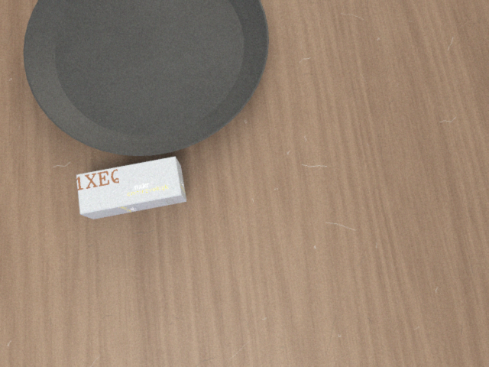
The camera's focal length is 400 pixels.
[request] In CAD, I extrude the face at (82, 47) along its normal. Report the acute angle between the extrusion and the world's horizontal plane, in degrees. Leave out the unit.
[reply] 90
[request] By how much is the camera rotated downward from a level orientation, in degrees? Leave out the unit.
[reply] 77
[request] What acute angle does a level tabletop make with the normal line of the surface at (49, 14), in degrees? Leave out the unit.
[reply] 60
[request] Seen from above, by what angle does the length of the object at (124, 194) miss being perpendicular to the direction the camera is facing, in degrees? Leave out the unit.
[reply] 11
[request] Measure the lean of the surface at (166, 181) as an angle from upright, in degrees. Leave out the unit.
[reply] 90
